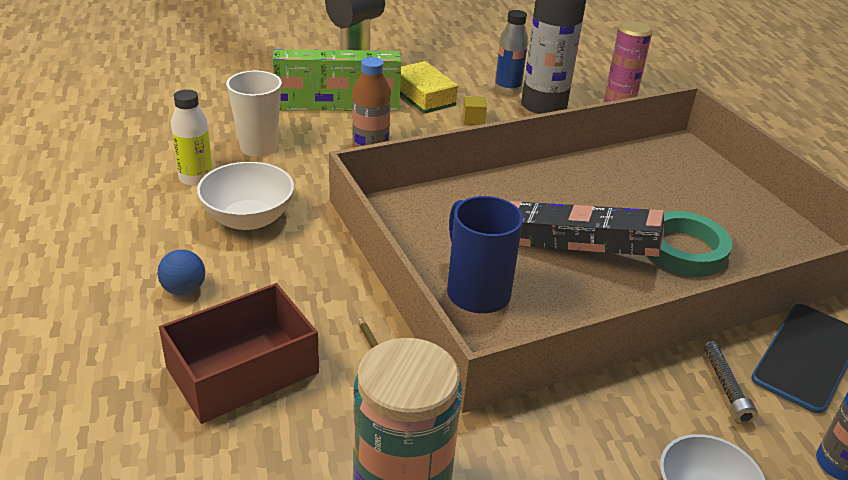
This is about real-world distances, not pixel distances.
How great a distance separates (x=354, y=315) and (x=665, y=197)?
493 mm

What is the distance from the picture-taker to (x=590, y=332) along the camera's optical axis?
85.7 centimetres

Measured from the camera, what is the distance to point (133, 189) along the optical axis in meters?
1.124

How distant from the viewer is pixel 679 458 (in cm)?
79.8

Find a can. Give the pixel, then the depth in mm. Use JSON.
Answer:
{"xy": [628, 61], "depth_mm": 1328}

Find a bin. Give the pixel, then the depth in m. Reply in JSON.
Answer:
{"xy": [235, 342], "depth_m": 0.902}

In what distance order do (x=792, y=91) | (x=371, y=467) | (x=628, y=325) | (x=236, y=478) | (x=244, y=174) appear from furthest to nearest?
(x=792, y=91) > (x=244, y=174) > (x=628, y=325) > (x=236, y=478) > (x=371, y=467)

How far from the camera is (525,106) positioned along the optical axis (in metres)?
1.366

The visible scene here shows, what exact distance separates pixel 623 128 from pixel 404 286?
0.525m

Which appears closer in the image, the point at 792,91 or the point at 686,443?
the point at 686,443

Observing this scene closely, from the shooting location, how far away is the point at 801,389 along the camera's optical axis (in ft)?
2.908

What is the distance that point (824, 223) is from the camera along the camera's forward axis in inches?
44.27

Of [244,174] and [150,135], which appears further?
[150,135]

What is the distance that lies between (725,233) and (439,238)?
36.4cm

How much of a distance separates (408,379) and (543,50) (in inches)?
30.23

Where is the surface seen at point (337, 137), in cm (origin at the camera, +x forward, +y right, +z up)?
(126.1, -12.9, 15.3)

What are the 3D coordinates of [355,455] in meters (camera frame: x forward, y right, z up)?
(0.713, -0.058, -0.182)

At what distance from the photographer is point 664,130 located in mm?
1316

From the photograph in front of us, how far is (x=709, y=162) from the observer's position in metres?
1.258
